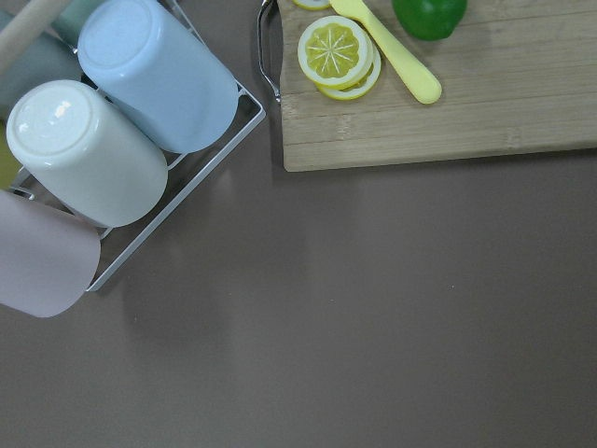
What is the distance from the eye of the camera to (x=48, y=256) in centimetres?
27.4

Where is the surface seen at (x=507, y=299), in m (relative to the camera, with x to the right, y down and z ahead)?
(0.170, 0.059, 0.352)

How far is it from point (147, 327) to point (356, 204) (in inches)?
8.45

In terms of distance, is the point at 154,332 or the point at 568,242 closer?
the point at 568,242

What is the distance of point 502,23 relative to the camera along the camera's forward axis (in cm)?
36.3

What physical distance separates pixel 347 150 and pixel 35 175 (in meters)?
0.229

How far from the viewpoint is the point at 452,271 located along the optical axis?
0.359 meters

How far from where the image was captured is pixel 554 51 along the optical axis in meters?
0.356

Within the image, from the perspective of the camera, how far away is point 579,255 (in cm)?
34.8

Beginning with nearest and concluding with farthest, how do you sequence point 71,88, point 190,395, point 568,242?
point 71,88 → point 568,242 → point 190,395

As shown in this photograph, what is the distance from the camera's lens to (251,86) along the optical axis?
398mm

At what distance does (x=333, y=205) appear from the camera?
0.377 metres

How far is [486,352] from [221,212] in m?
0.252

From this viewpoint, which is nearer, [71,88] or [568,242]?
[71,88]

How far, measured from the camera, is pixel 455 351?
354mm

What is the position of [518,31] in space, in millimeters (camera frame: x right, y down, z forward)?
(183, -163, 361)

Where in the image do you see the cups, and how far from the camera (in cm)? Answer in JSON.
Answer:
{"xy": [90, 154], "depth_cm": 24.2}

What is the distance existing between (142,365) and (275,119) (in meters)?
0.250

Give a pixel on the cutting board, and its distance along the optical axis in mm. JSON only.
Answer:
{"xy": [448, 103], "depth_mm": 362}
